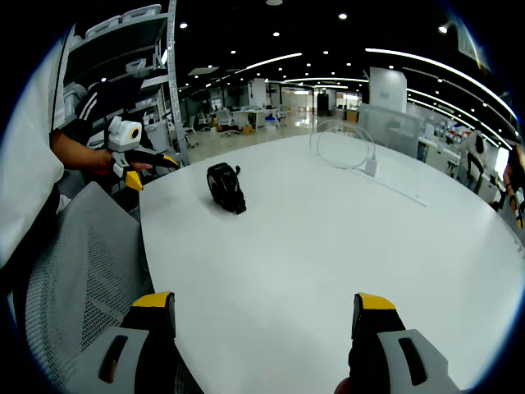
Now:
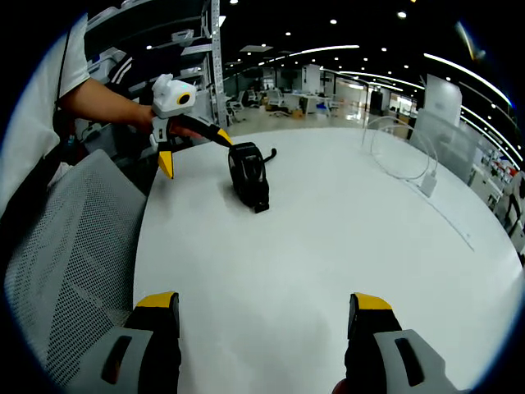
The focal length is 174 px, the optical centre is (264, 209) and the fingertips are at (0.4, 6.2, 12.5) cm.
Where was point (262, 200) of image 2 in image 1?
[240, 204]
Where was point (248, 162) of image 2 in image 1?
[226, 177]
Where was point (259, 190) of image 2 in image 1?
[237, 197]
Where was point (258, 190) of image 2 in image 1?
[236, 198]
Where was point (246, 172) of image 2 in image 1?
[225, 185]
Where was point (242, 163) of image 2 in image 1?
[221, 179]
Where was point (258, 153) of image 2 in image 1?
[231, 170]
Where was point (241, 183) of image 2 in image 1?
[222, 195]
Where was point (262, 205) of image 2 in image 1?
[241, 207]
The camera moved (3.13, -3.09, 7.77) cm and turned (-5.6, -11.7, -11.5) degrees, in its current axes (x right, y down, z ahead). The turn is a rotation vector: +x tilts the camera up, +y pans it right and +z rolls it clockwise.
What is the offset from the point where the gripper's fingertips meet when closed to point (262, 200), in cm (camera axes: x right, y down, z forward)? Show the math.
Match in image 1: (240, 204)
Lens distortion: small
Corrected for the turn = (240, 204) rotated by (5.6, 11.7, 11.5) degrees = (279, 186)
Shift in x = 279 − 262 = 17 px
Pixels from centre = 279 − 264 = 15 px
Depth = (focal length × move right − pixels from centre × move ahead) ÷ shift = (174 × 3.13 − 15 × 7.77) ÷ 17 = (544.62 − 116.55) ÷ 17 = 428.07 ÷ 17 = 25.2 cm
Right of the camera = (x − centre x) × depth ÷ focal length = (262 − 264) × 25.2 ÷ 174 = -0.3 cm
Down from the camera = (y − centre y) × depth ÷ focal length = (200 − 209) × 25.2 ÷ 174 = -1.3 cm
From the fingertips = (right, down, depth) − fingertips = (-0.3, -1.3, 25.2) − (0.4, 6.2, 12.5) = (-0.7, -7.5, 12.7) cm
Would closing now pinch that exact spot? no
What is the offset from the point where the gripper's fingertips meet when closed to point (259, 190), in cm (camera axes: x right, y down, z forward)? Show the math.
Match in image 1: (237, 197)
Lens distortion: small
Corrected for the turn = (237, 197) rotated by (5.6, 11.7, 11.5) degrees = (277, 178)
Shift in x = 277 − 259 = 18 px
Pixels from centre = 277 − 264 = 13 px
Depth = (focal length × move right − pixels from centre × move ahead) ÷ shift = (174 × 3.13 − 13 × 7.77) ÷ 18 = (544.62 − 101.01) ÷ 18 = 443.61 ÷ 18 = 24.6 cm
Right of the camera = (x − centre x) × depth ÷ focal length = (259 − 264) × 24.6 ÷ 174 = -0.7 cm
Down from the camera = (y − centre y) × depth ÷ focal length = (190 − 209) × 24.6 ÷ 174 = -2.7 cm
From the fingertips = (right, down, depth) − fingertips = (-0.7, -2.7, 24.6) − (0.4, 6.2, 12.5) = (-1.1, -8.9, 12.1) cm
Would closing now pinch that exact spot? no
